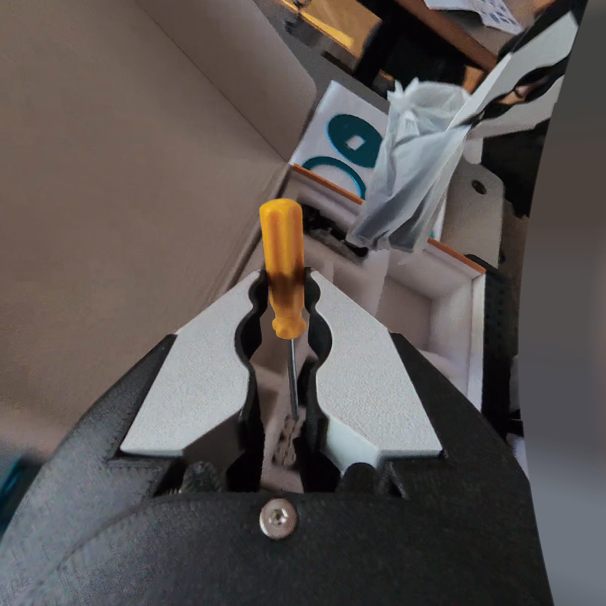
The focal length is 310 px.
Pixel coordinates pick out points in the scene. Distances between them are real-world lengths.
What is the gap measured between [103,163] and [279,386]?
0.22 metres

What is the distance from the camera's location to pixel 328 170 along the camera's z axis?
19.70 inches

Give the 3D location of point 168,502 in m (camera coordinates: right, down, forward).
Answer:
(-0.023, 0.034, 0.051)

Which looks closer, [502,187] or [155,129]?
[155,129]

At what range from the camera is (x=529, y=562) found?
50 millimetres

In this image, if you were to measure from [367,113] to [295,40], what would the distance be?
20.7 cm

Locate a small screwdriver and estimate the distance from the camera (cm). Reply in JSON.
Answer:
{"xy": [282, 252], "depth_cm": 13.0}

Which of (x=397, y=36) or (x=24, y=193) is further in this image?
(x=397, y=36)

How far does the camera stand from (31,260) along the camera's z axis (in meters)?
0.18

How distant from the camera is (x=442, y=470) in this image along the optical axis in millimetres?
62

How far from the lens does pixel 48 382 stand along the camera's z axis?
18.0 cm

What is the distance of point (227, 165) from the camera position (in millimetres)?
299

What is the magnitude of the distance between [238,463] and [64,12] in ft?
1.18

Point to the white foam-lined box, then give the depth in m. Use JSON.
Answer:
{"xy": [475, 316], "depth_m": 0.397}

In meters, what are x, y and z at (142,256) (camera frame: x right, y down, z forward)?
(-0.123, -0.035, 0.230)

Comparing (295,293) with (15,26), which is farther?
(15,26)

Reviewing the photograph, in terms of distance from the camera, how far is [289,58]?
0.882ft

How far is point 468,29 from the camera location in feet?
2.52

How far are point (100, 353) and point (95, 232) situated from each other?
84 millimetres
